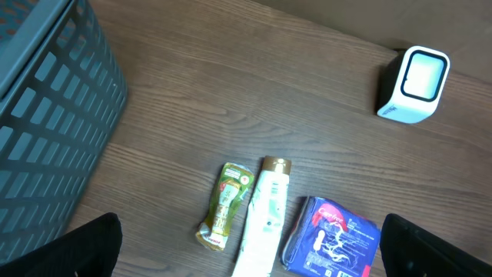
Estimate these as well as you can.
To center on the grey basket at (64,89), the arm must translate left.
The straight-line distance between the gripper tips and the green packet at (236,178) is 31 cm.
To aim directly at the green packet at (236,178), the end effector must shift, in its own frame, down.
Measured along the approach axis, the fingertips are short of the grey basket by 18 cm.
